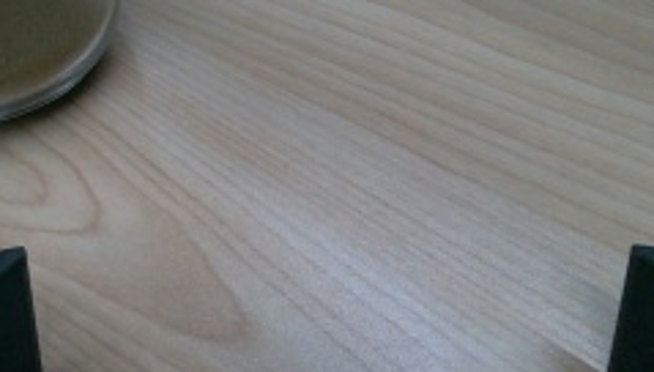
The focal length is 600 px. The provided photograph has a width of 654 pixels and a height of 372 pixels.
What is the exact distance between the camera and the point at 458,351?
0.446ft

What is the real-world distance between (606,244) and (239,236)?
93 millimetres

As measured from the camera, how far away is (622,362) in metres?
0.106

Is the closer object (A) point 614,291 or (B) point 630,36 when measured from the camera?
(A) point 614,291

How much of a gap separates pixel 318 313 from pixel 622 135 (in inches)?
4.16

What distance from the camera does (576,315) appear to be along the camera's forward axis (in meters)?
0.144

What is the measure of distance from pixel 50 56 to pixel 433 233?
0.117 m

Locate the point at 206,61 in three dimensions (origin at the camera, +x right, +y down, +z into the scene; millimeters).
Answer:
(-39, -40, 191)

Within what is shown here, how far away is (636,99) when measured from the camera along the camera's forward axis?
0.191 metres

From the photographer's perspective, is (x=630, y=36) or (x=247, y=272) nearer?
(x=247, y=272)

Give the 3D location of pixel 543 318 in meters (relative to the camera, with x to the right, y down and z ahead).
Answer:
(0.050, 0.031, 0.143)

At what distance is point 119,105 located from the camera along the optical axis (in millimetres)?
178

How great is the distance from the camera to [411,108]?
18.3 cm

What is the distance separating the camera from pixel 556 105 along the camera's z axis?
0.615ft

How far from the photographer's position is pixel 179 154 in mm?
167

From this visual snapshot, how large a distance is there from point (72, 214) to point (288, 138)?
6.4cm

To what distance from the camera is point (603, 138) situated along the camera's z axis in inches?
7.09

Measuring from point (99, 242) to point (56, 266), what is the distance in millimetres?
12

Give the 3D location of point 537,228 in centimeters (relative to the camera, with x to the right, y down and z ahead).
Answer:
(5.4, 1.1, 15.9)

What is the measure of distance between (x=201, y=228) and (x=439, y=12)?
4.59 inches
